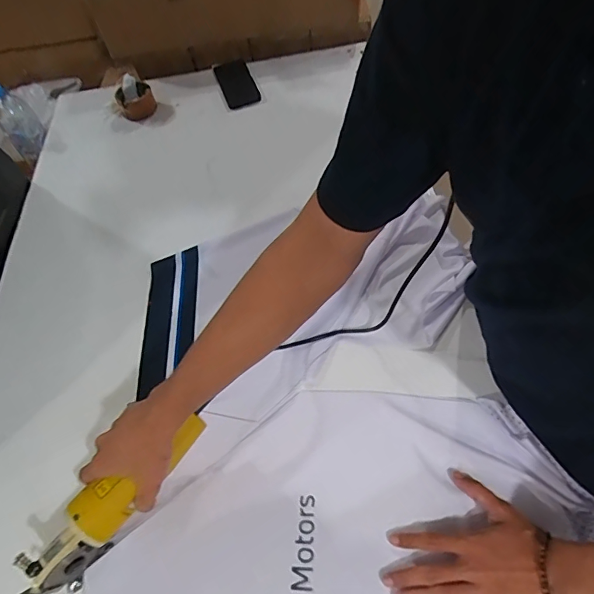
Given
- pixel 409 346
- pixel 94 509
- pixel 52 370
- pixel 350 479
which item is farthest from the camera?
pixel 52 370

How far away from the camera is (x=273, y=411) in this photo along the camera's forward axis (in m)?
0.621

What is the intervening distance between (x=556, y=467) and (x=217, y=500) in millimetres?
410

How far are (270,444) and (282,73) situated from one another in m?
0.836

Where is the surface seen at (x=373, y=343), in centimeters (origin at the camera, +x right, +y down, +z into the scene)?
(11.1, 6.9, 66.3)

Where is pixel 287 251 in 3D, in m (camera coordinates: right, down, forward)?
(-0.009, -0.044, 0.437)

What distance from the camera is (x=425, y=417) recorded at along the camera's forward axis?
59.7cm

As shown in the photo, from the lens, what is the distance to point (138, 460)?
1.566 ft

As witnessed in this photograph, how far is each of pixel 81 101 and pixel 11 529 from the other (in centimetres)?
89.4

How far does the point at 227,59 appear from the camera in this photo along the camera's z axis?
103.6cm

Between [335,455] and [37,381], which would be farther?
[37,381]

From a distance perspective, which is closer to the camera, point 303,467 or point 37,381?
point 303,467

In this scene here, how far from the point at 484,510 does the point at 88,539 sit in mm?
445

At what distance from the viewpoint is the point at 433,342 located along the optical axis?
0.650 metres

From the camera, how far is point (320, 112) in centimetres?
96.6

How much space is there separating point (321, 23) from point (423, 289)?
73.9 centimetres

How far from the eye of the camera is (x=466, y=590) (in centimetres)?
47.0

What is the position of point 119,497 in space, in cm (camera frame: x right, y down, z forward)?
(-19.4, 21.9, 49.5)

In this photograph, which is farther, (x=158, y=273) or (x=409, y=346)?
(x=158, y=273)

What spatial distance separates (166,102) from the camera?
1007 mm

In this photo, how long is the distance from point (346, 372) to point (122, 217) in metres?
0.552

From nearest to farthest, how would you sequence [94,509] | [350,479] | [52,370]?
[94,509] < [350,479] < [52,370]

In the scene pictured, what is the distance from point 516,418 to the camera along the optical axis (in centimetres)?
57.0
